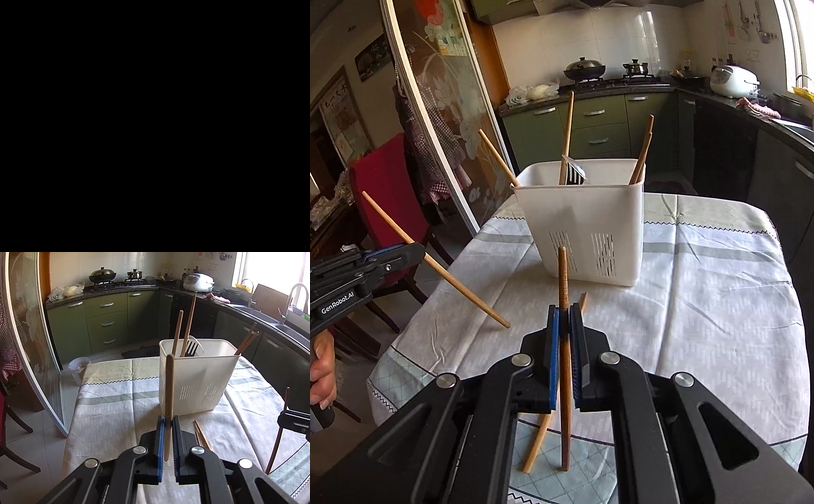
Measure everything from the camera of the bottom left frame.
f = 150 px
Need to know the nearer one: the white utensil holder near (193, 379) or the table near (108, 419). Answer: The white utensil holder, by the look of it.
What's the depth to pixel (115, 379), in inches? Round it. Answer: Pixel (115, 379) sits about 17 inches away.
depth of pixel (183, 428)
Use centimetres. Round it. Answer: About 31 centimetres.
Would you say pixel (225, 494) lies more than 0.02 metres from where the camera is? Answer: Yes.
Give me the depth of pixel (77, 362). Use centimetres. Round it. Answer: 143 centimetres, roughly.
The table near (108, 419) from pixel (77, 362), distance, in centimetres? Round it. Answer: About 133 centimetres.
